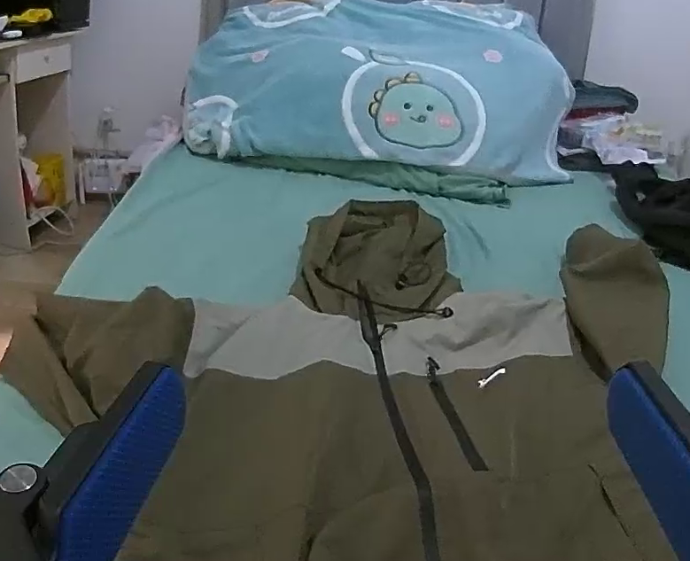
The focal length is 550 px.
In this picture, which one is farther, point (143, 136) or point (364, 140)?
point (143, 136)

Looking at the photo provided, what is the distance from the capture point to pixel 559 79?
4.102 ft

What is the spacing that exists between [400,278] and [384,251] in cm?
5.4

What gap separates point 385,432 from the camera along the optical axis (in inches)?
20.16

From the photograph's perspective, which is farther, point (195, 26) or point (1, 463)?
point (195, 26)

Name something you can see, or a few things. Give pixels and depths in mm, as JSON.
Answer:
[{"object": "jacket", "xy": [404, 516], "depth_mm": 397}]

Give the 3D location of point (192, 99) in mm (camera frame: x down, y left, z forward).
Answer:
(-456, 403, 1326)

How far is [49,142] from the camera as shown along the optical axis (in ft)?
5.571

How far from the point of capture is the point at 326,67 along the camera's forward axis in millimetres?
1150

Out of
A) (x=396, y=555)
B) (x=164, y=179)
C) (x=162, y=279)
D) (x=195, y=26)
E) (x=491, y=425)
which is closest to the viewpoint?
(x=396, y=555)

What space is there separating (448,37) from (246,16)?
56.4cm

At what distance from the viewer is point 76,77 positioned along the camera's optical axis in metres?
1.770

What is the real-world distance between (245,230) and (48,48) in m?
1.134

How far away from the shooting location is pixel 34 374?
0.493m

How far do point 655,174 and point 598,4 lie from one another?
3.405 ft

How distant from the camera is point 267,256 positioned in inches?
31.93

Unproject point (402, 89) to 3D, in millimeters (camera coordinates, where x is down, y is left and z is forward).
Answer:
(-411, -121, 1123)

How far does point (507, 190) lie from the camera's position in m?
1.161
